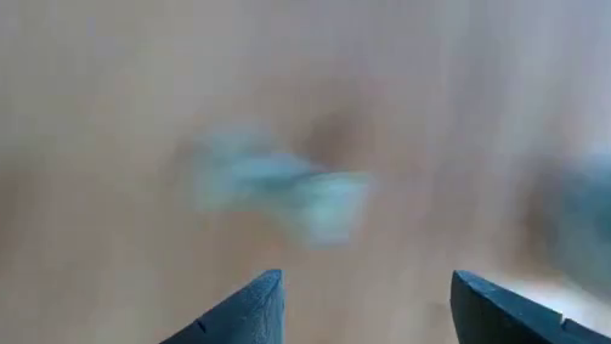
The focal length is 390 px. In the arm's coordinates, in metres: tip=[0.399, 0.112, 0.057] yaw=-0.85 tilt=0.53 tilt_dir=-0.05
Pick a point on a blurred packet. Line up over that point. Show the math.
Blurred packet: pixel (287, 180)
Going straight down, the gripper lands at: (303, 263)
Error right in the picture ≈ -0.008 m
Error up in the picture ≈ 0.035 m
Picture right, in the arm's axes = (cos(yaw), sin(yaw)) = (cos(-0.85), sin(-0.85)) = (0.660, -0.751)
Picture up, in the arm's axes = (-sin(yaw), cos(yaw)) = (0.751, 0.660)
Move = error right × picture right + error up × picture up = -0.008 × (0.660, -0.751) + 0.035 × (0.751, 0.660) = (0.021, 0.029) m
Goal = tip + move = (0.399, 0.112) + (0.021, 0.029) = (0.420, 0.141) m
Distance to move = √(0.021² + 0.029²) = 0.036 m
Lined up before the move (within 0.02 m)? 0.036 ≥ 0.02, so no
